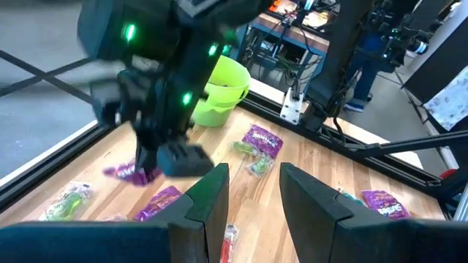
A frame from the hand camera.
Query: To tow the purple packet at <382, 203> toward the nearer side edge of the picture, do you pull it left?
1: yes
2: no
Result: 2
Query: For a loop over y counting down from height-1 in top-left-origin pixel coordinates, which is reached first, the purple packet at <382, 203> or the magenta-purple packet at <259, 137>?
1: the purple packet
2: the magenta-purple packet
Result: 1
Query: If the magenta-purple packet at <259, 137> is towed to the left on screen, is it being pulled toward the purple packet at <382, 203>?
1: yes
2: no
Result: 2
